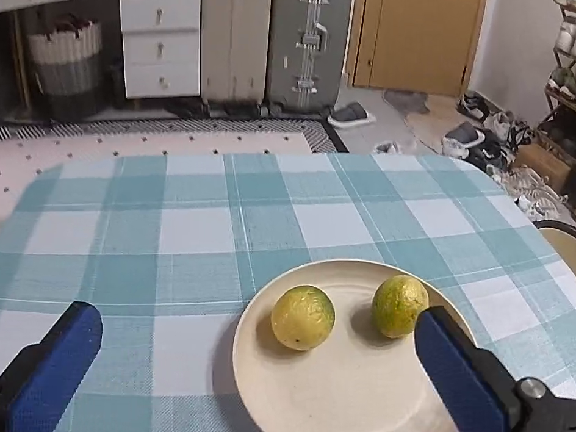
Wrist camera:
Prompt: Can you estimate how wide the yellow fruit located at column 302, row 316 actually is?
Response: It measures about 5.6 cm.

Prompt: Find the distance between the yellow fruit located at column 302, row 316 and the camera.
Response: Estimated at 29.5 cm.

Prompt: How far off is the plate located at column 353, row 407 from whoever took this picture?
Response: 27.0 cm from the camera.

